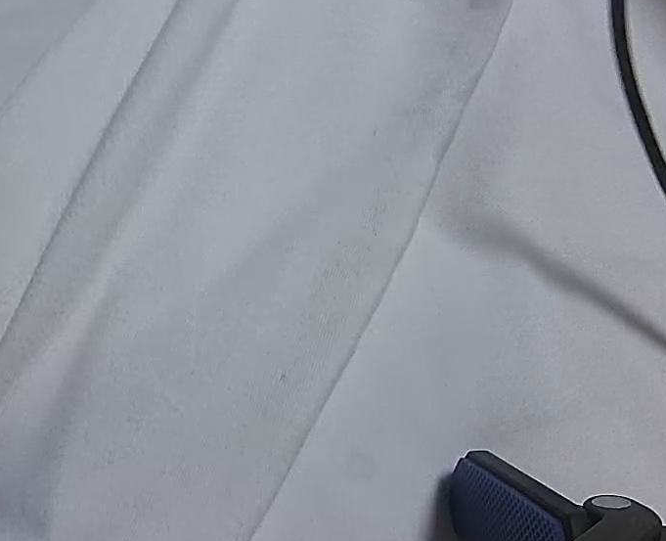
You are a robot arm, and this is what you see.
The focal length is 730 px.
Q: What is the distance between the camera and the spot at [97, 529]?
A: Close to 0.13 m.
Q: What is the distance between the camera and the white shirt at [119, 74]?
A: Close to 0.19 m.
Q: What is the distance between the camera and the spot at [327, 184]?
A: Close to 0.18 m.
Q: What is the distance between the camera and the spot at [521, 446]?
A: Close to 0.15 m.
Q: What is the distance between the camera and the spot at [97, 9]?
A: Close to 0.21 m.
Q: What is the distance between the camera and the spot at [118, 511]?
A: Close to 0.13 m.
